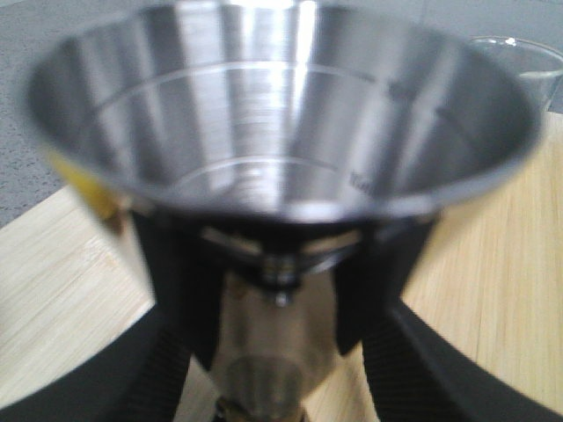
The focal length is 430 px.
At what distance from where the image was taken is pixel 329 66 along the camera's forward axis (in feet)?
0.213

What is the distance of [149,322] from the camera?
3.73 inches

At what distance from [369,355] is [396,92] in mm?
73

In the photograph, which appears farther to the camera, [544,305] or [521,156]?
[544,305]

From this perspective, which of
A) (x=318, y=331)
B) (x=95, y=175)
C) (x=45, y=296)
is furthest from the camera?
(x=45, y=296)

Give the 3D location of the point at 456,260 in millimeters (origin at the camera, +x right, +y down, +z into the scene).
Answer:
(74, 29, 186)

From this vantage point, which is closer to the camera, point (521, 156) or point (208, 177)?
point (521, 156)

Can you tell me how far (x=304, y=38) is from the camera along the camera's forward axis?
0.063 m

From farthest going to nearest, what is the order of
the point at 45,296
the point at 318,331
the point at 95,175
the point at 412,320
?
the point at 45,296 > the point at 412,320 > the point at 318,331 > the point at 95,175

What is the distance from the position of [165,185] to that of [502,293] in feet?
0.512

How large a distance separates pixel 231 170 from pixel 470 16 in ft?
1.928

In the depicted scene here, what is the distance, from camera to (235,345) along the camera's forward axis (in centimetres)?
6.0

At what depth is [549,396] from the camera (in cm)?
13.9

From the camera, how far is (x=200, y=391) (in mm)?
136

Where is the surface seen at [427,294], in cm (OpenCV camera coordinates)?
(5.7, 4.0, 17.0)

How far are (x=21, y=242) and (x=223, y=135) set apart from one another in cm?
15.2

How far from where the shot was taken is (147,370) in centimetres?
7.9

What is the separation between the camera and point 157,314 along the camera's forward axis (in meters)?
0.099

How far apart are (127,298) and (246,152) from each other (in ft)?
0.372

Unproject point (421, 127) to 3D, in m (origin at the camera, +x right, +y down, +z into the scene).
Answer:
(0.019, -0.009, 0.060)

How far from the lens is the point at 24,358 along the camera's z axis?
141mm

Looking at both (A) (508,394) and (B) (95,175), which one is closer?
(B) (95,175)
